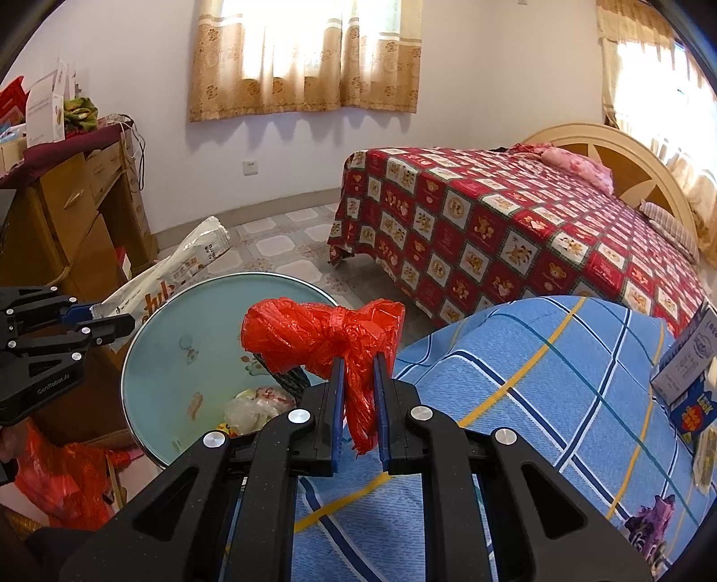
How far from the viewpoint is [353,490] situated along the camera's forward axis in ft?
0.42

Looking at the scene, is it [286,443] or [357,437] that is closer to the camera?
[286,443]

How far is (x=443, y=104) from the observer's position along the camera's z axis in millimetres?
1907

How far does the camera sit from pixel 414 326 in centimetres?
105.3

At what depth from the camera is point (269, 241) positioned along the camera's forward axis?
149.1 centimetres

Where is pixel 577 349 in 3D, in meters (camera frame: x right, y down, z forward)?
(0.227, 0.057, 0.210)

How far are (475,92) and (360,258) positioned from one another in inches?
85.84

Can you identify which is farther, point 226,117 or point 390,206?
point 226,117

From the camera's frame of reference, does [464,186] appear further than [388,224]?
No

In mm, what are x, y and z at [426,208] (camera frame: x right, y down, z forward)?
(204, -242, 744)

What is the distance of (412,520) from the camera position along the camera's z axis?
0.11 m

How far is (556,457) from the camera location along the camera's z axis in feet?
0.44

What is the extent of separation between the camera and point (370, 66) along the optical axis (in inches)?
52.78

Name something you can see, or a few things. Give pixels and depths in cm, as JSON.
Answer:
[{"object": "red bag", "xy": [323, 336], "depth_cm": 12.9}]

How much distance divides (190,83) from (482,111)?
2.58 meters

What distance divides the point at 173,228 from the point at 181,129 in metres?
0.60

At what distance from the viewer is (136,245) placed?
1.00 meters

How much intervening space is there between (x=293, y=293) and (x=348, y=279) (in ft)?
3.22
